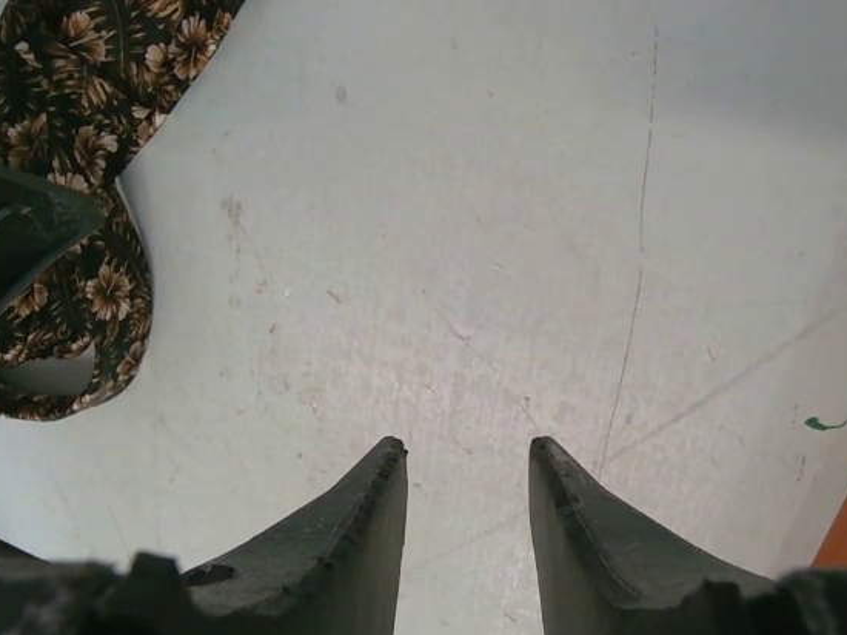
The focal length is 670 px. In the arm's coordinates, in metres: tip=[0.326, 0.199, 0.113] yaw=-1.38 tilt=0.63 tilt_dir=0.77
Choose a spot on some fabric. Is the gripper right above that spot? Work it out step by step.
Fabric: pixel (88, 70)
Going straight down, the gripper lands at: (576, 321)
Error right in the picture ≈ -0.180 m
Error up in the picture ≈ 0.089 m
Picture right, in the arm's axes = (cos(yaw), sin(yaw)) = (cos(-1.38), sin(-1.38)) = (0.190, -0.982)
Picture up, in the arm's axes = (-sin(yaw), cos(yaw)) = (0.982, 0.190)
Move = error right · picture right + error up · picture up = -0.180 · (0.190, -0.982) + 0.089 · (0.982, 0.190) = (0.053, 0.194) m
Target = tip + move = (0.326, 0.199) + (0.053, 0.194) = (0.379, 0.393) m
Distance to move = √(0.053² + 0.194²) = 0.201 m
Lined up (within 0.02 m)? 0.201 ≥ 0.02, so no
